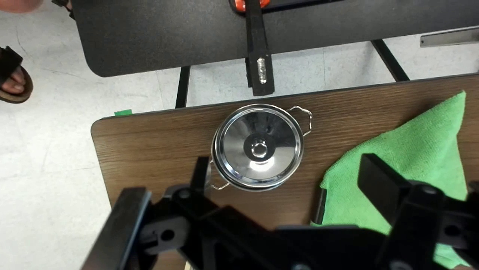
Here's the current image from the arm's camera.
Query: To pick up the lid, how wide is it across? In cm, please.
Result: 9.1
Query: Estimate depth: the green cloth seen at (416, 147). In cm, please.
Result: 28.5
Query: How much distance separates the camera from the lid? In cm, please.
Result: 28.2
